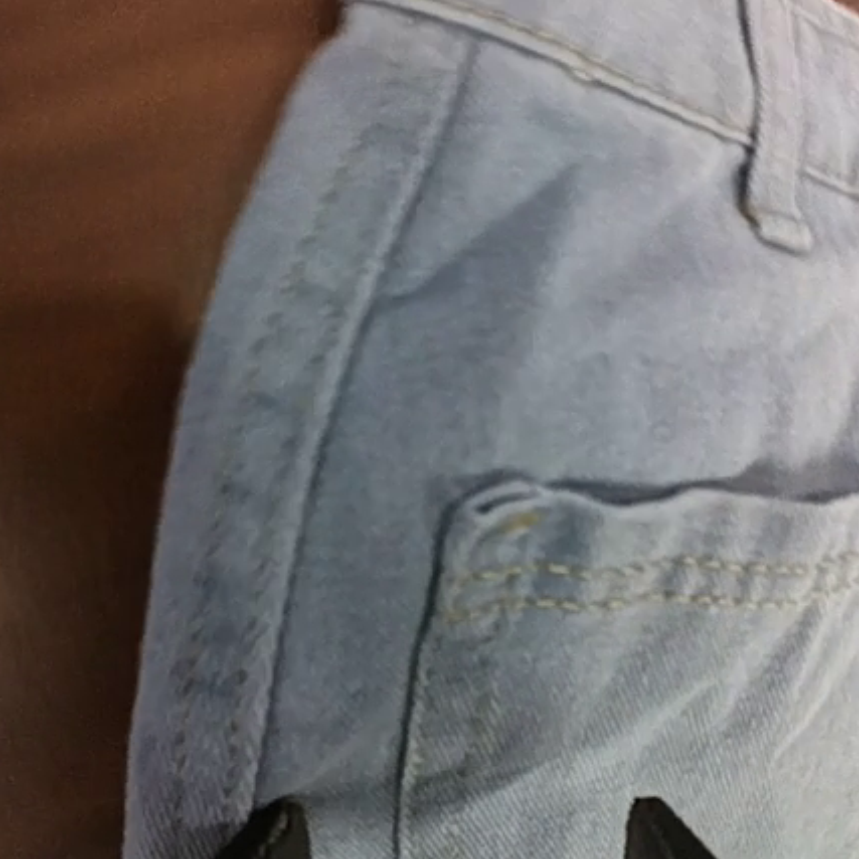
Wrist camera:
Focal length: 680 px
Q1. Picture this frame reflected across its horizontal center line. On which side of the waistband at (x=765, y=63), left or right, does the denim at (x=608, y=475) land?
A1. left

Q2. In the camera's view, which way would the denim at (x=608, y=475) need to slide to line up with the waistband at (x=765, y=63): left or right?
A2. right

